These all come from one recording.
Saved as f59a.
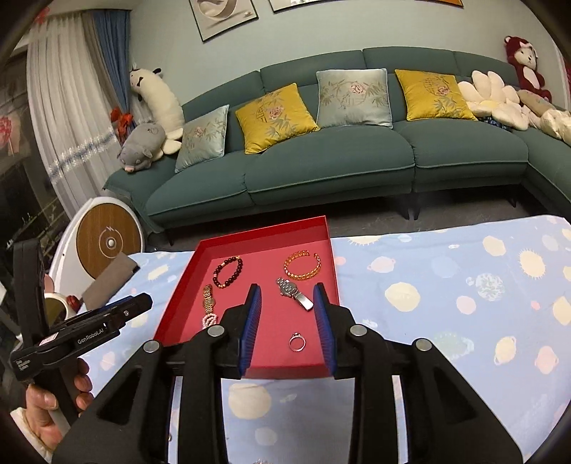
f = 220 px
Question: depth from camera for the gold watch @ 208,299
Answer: 323 millimeters

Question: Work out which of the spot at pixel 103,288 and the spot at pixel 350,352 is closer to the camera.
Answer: The spot at pixel 350,352

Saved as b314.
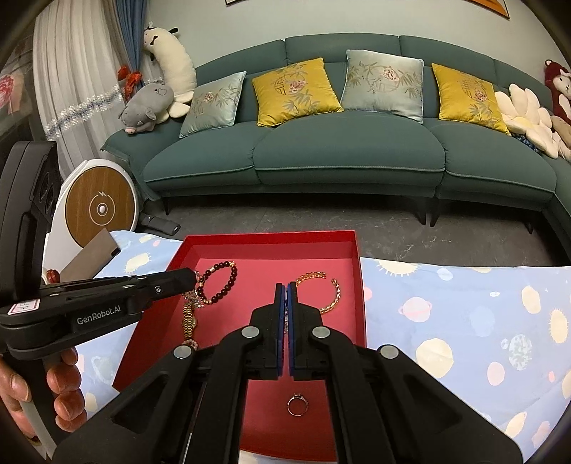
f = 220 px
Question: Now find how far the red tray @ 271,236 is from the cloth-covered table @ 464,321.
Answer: 262 millimeters

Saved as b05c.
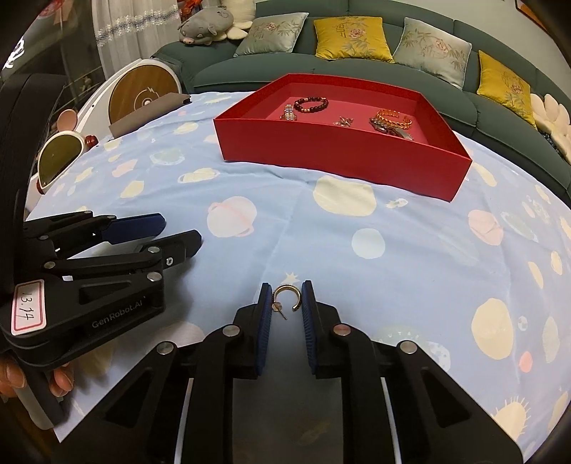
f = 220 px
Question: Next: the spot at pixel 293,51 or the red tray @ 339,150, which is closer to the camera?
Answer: The red tray @ 339,150

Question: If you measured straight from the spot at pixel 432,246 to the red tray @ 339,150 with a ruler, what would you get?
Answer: 107 millimeters

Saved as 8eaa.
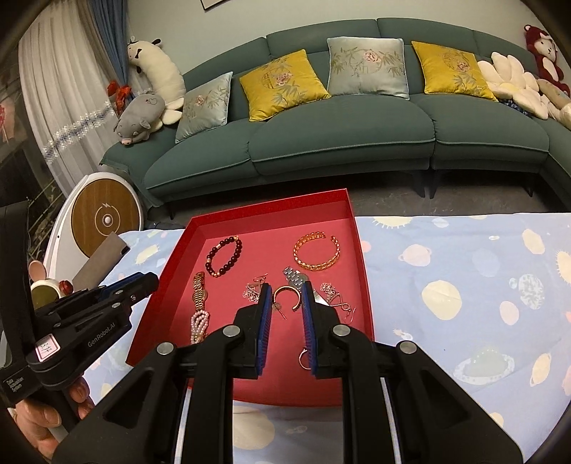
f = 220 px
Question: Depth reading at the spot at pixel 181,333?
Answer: 226 millimeters

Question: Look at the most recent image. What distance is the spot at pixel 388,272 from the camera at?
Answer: 216 millimeters

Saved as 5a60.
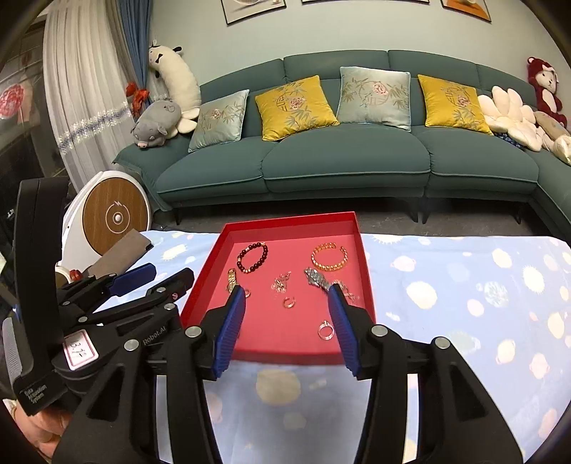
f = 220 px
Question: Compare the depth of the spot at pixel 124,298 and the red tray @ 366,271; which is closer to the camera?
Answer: The red tray @ 366,271

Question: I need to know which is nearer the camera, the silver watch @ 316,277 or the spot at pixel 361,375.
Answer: The spot at pixel 361,375

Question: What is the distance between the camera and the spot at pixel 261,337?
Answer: 261 millimeters

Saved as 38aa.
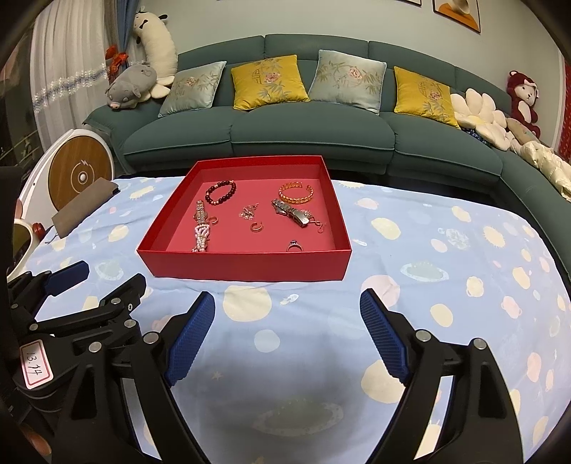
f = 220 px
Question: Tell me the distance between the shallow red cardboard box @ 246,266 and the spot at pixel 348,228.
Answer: 159 millimeters

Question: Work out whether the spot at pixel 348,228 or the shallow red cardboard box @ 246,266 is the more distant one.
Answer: The spot at pixel 348,228

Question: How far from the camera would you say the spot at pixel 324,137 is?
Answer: 803 millimeters

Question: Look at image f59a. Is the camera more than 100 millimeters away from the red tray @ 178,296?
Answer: Yep

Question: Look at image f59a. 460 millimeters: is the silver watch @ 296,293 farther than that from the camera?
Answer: Nope

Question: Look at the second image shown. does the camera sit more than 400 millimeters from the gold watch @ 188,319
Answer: Nope

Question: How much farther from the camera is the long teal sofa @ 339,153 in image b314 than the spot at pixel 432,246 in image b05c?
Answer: 537 millimeters

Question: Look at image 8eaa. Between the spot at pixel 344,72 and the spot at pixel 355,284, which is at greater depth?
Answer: The spot at pixel 344,72

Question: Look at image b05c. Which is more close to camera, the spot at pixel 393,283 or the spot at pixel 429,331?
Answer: The spot at pixel 429,331

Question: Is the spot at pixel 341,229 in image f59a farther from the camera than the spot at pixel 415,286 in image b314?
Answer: Yep

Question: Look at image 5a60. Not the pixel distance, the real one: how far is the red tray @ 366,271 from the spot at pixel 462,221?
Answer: 980 millimeters

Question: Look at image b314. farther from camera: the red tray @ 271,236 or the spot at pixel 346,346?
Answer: The red tray @ 271,236

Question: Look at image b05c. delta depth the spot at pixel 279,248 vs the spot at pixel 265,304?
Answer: 46 millimeters

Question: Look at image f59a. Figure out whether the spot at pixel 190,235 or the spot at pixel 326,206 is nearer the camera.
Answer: The spot at pixel 326,206

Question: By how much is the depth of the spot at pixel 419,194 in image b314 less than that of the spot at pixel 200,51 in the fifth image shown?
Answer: 542 millimeters

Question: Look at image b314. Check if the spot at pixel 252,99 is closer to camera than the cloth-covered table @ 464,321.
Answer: Nope

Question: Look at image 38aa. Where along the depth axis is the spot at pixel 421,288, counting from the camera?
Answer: 221 millimeters

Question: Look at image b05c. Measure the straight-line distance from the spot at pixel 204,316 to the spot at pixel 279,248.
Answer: 66 millimeters

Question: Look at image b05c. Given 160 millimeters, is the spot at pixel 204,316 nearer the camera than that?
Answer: Yep

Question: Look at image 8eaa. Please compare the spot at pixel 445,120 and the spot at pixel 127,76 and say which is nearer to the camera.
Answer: The spot at pixel 445,120

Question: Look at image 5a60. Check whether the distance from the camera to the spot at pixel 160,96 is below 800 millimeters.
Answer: Nope

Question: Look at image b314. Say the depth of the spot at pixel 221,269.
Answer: 304 millimeters

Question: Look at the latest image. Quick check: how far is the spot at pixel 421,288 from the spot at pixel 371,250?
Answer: 83 millimeters

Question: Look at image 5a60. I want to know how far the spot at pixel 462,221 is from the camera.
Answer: 836 millimeters

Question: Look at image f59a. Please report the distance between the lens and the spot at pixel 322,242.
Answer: 369 millimeters

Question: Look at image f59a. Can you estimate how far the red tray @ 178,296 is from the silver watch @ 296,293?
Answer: 181 millimeters

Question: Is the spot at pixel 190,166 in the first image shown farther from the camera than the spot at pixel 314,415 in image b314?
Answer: Yep

